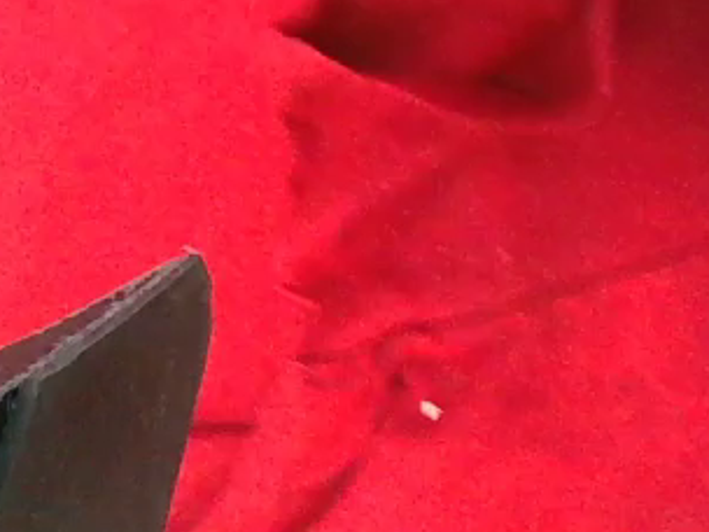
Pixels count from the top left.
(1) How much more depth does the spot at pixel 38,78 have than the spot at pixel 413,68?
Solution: Approx. 8.4 centimetres
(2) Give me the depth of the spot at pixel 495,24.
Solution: Approx. 24.0 centimetres
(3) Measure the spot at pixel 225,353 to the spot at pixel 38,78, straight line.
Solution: Approx. 12.2 centimetres
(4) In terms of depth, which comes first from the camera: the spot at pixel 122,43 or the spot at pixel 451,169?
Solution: The spot at pixel 451,169
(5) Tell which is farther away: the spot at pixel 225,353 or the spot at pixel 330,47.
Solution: The spot at pixel 225,353
